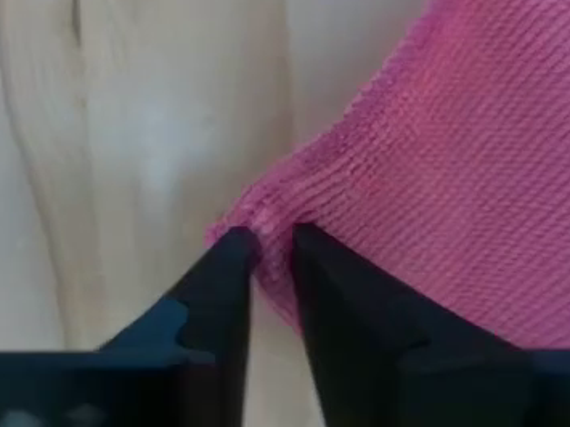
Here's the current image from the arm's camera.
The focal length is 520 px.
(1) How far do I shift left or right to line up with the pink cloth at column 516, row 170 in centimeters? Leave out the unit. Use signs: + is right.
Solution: 4.3
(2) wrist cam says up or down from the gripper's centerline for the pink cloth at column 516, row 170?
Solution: up
